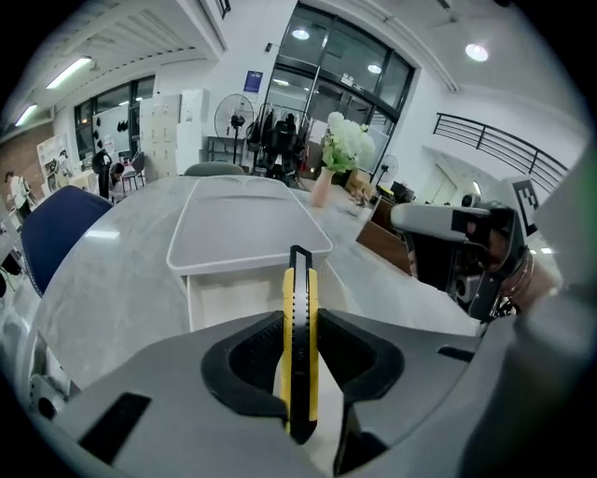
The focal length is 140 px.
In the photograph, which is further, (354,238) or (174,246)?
(354,238)

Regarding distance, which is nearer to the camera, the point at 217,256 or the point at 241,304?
the point at 217,256

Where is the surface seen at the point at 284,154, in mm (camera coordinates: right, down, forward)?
(-214, -1448, 2136)

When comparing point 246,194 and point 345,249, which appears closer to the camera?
point 246,194

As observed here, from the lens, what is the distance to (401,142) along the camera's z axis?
2.986 metres

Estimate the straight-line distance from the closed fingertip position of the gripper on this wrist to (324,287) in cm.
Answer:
9.0

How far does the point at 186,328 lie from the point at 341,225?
0.441 meters

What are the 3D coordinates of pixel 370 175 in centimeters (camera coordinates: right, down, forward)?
(226.1, -202.7, 380.8)

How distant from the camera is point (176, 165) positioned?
2.085m

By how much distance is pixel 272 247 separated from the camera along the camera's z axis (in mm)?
168

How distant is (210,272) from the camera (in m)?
0.129

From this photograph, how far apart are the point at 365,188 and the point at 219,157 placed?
3514 millimetres

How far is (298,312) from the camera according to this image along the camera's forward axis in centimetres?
9.4

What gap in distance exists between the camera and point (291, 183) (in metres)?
2.867

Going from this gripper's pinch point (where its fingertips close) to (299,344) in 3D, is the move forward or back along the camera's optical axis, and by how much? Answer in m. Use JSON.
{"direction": "back", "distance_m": 0.022}

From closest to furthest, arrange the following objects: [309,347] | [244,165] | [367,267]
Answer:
[309,347], [367,267], [244,165]

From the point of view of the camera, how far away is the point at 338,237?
0.376 m

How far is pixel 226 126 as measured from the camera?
2249 mm

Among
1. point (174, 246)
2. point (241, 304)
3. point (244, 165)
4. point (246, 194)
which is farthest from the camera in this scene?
point (244, 165)

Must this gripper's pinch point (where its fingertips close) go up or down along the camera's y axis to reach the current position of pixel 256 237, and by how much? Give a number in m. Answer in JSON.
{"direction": "up", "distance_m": 0.058}

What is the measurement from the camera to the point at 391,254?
338 millimetres

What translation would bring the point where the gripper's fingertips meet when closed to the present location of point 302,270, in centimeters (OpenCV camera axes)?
(-0.3, -3.1, -0.1)

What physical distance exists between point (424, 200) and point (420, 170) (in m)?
1.506

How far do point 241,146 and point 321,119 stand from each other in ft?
6.522

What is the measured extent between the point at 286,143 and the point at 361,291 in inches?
96.20

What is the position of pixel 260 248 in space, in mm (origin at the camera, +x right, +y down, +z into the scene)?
(-42, 9, 162)

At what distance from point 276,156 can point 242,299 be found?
245.2 cm
